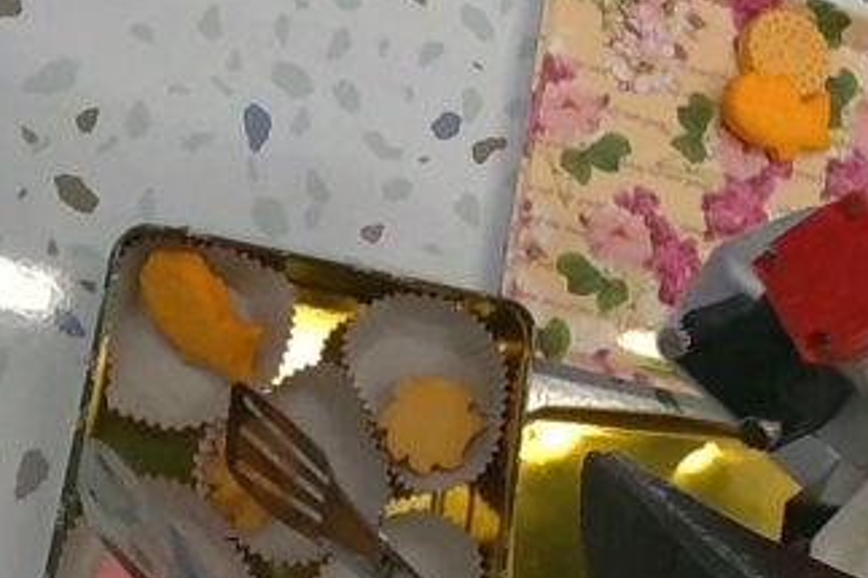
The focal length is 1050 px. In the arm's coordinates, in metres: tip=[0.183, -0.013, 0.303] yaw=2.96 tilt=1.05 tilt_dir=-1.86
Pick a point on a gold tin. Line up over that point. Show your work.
Gold tin: pixel (334, 291)
Spot straight below the gripper: (172, 493)
Gap right in the picture ≈ 0.063 m
Gap up in the picture ≈ 0.081 m
Picture right, in the arm's axes = (cos(yaw), sin(yaw)) = (cos(2.96), sin(2.96)) = (-0.984, 0.181)
Picture up, in the arm's axes = (-sin(yaw), cos(yaw)) = (-0.181, -0.984)
Move = gap right × picture right + gap up × picture up = 0.063 × (-0.984, 0.181) + 0.081 × (-0.181, -0.984) = (-0.077, -0.068) m
Target = tip + move = (0.183, -0.013) + (-0.077, -0.068) = (0.106, -0.081) m
Distance to move = √((-0.077)² + (-0.068)²) = 0.103 m
Lined up to begin with (within 0.02 m)? 0.103 ≥ 0.02, so no
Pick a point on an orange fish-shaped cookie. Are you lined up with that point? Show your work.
Orange fish-shaped cookie: pixel (764, 108)
Spot straight below the gripper: (172, 493)
Gap right in the picture ≈ 0.278 m
Gap up in the picture ≈ 0.182 m
Picture right, in the arm's axes = (cos(yaw), sin(yaw)) = (cos(2.96), sin(2.96)) = (-0.984, 0.181)
Picture up, in the arm's axes = (-sin(yaw), cos(yaw)) = (-0.181, -0.984)
Move = gap right × picture right + gap up × picture up = 0.278 × (-0.984, 0.181) + 0.182 × (-0.181, -0.984) = (-0.306, -0.129) m
Target = tip + move = (0.183, -0.013) + (-0.306, -0.129) = (-0.123, -0.142) m
Distance to move = √((-0.306)² + (-0.129)²) = 0.332 m
Lined up (within 0.02 m)? 0.332 ≥ 0.02, so no
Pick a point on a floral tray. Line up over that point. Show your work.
Floral tray: pixel (632, 181)
Spot straight below the gripper: (172, 493)
Gap right in the picture ≈ 0.214 m
Gap up in the picture ≈ 0.146 m
Picture right, in the arm's axes = (cos(yaw), sin(yaw)) = (cos(2.96), sin(2.96)) = (-0.984, 0.181)
Picture up, in the arm's axes = (-sin(yaw), cos(yaw)) = (-0.181, -0.984)
Move = gap right × picture right + gap up × picture up = 0.214 × (-0.984, 0.181) + 0.146 × (-0.181, -0.984) = (-0.237, -0.105) m
Target = tip + move = (0.183, -0.013) + (-0.237, -0.105) = (-0.054, -0.118) m
Distance to move = √((-0.237)² + (-0.105)²) = 0.259 m
Lined up to begin with (within 0.02 m)? 0.259 ≥ 0.02, so no
